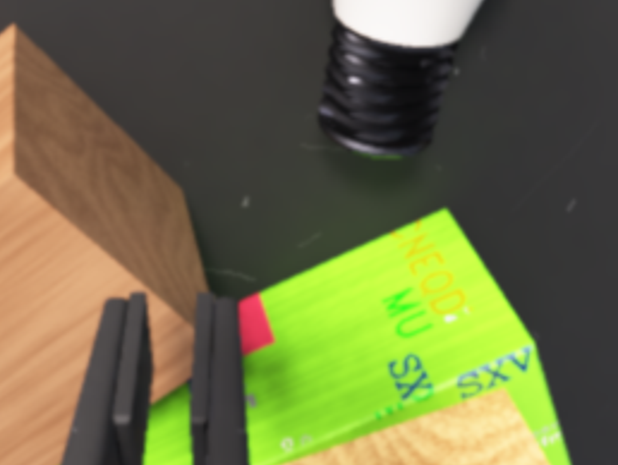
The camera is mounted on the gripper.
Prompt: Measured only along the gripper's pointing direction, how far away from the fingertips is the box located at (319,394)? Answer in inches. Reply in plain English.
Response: The box located at (319,394) lies ahead of the gripper tips, along the gripper axis, by 2.0 inches.

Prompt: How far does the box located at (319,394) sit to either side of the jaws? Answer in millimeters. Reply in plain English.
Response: Measured sideways from the fingers, the position of the box located at (319,394) is 27 millimeters to the right.

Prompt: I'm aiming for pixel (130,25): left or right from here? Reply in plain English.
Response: In the photo, pixel (130,25) is found to the left of the gripper.

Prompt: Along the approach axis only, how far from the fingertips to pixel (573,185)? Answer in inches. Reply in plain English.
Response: The approach-axis offset between the TCP and pixel (573,185) is 4.3 inches.

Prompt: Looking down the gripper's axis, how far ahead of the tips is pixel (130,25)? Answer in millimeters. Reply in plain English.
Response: Pixel (130,25) lies ahead of the gripper tips, along the gripper axis, by 91 millimeters.

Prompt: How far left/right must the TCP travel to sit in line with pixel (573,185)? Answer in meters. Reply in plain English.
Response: Centering the tool tip on pixel (573,185) calls for a sideways translation of 0.099 meters to the right.

